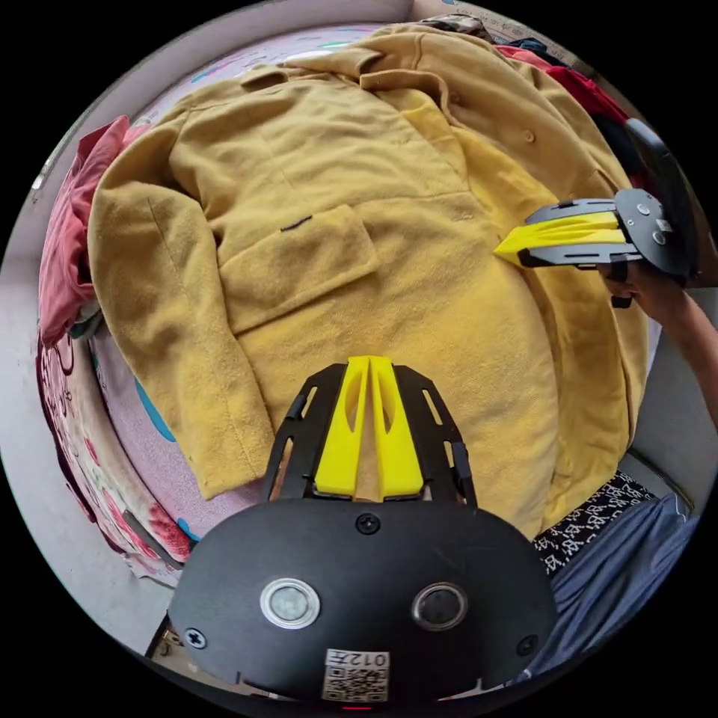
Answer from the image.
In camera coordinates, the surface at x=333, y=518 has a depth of 4.7 centimeters.
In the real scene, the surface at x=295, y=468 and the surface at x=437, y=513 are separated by 4.8 centimeters, point to point.
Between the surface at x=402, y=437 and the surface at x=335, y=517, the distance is 4.0 centimeters.
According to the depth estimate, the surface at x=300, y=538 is 4.2 centimeters from the camera.
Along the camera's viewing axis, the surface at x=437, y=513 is 4.8 centimeters out.
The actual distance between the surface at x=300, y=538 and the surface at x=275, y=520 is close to 0.9 centimeters.
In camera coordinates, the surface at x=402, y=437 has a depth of 7.8 centimeters.
